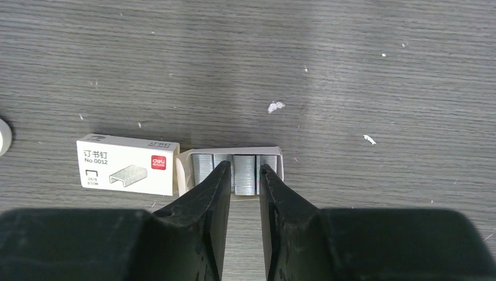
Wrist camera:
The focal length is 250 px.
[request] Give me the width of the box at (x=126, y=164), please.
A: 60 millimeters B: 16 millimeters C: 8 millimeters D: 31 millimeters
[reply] D
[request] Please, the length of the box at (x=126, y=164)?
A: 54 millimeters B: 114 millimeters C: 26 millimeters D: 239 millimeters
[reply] A
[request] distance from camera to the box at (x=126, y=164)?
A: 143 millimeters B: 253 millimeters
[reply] A
